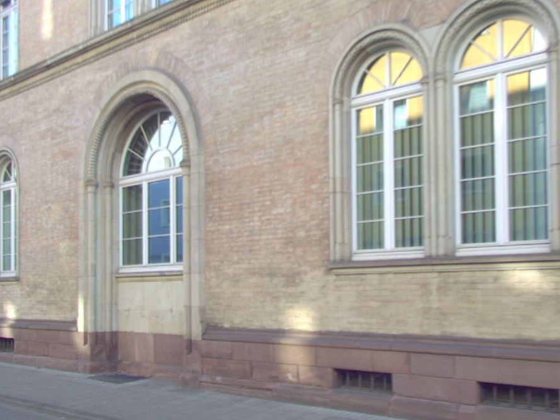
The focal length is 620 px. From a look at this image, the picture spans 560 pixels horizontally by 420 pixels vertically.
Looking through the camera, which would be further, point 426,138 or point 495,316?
point 426,138

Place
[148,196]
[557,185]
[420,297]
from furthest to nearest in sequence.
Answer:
[148,196], [420,297], [557,185]

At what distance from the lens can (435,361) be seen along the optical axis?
6.90 meters

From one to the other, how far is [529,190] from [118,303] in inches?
289

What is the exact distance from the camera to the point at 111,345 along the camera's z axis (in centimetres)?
1113

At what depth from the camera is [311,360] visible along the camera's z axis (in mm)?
7908

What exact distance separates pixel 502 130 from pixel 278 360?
3.91 metres

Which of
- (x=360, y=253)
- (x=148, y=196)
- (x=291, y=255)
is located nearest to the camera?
(x=360, y=253)

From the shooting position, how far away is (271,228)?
864 centimetres

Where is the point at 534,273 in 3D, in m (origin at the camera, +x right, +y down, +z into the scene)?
(2.58, 0.64, 6.42)

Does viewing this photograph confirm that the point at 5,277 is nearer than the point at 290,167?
No

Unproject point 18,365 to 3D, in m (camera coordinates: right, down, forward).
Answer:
(-5.05, 2.92, 11.66)

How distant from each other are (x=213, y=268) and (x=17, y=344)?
5857 millimetres

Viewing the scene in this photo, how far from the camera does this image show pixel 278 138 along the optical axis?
343 inches

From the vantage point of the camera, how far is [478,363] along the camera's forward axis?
260 inches

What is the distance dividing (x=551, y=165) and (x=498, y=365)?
232 centimetres

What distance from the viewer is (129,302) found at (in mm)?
11162

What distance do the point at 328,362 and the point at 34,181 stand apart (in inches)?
311

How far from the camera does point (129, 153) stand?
467 inches

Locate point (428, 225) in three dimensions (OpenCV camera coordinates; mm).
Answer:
(1690, 182, 7182)

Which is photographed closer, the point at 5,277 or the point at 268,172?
the point at 268,172

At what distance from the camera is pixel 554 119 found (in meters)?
7.10

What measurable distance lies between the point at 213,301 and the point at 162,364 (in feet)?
6.58
